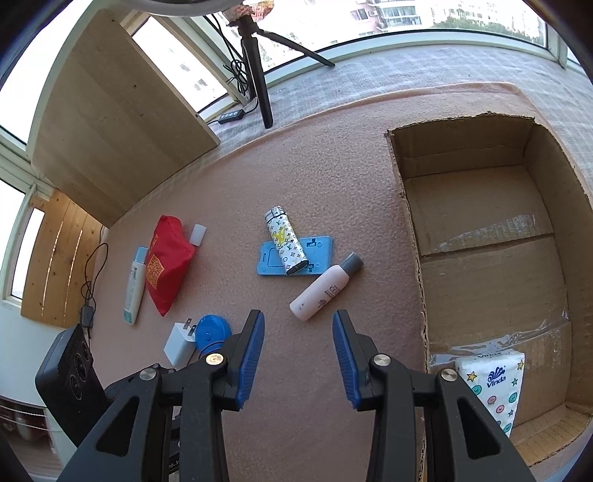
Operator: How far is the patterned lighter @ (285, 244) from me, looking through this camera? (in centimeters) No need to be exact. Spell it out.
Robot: Twenty-one centimetres.
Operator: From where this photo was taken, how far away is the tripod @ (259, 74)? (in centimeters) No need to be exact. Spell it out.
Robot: Twenty-six centimetres.
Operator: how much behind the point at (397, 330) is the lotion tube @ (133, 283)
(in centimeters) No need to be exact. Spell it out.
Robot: Sixteen centimetres.
